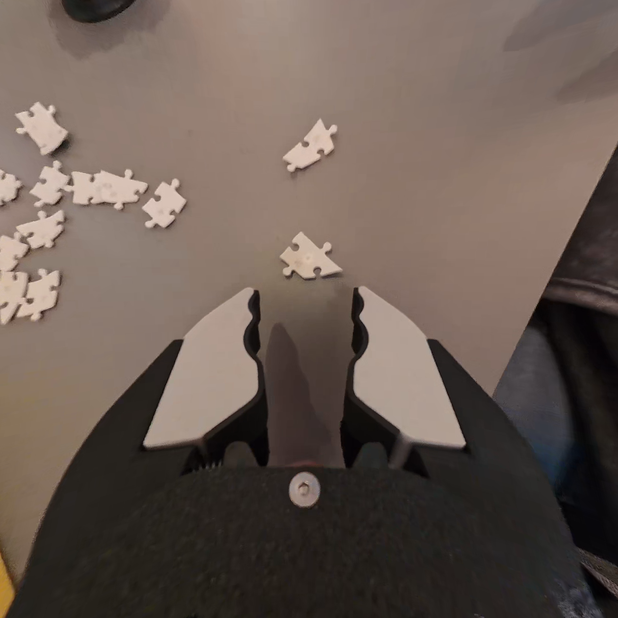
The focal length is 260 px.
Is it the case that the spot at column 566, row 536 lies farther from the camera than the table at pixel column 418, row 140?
no
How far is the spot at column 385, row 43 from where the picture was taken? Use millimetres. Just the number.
199
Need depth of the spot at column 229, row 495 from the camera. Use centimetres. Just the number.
4.8
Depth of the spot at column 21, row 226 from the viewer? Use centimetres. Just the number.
21.0
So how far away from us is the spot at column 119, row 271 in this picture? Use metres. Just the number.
0.194
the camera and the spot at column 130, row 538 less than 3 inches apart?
yes
